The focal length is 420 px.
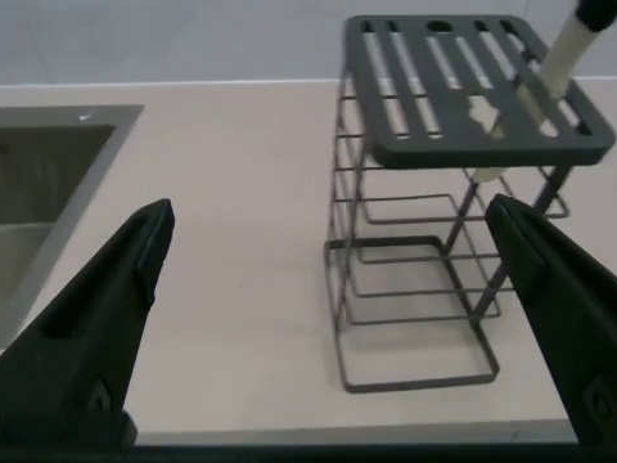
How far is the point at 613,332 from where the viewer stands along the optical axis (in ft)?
0.259

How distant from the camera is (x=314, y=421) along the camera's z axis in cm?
29.4

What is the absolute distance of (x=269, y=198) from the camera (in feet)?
1.572

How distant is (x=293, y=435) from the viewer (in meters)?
0.291

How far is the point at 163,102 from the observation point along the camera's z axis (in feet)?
2.148

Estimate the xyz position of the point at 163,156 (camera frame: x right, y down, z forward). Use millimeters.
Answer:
(-186, -96, 539)

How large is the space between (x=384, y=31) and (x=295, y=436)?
271 mm

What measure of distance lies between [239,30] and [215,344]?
523 mm

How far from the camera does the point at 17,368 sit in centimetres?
6.9

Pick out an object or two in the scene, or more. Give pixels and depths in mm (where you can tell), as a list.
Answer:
- utensil (562, 64): 210 mm
- rack (420, 296)

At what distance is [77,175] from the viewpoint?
624mm

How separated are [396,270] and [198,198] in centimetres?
23.5

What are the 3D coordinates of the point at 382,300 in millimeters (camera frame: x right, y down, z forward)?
(64, 61, 370)

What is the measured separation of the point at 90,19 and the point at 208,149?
1.008ft

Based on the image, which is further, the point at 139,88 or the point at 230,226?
the point at 139,88

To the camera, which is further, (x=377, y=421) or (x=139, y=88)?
(x=139, y=88)

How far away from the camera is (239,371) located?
322mm
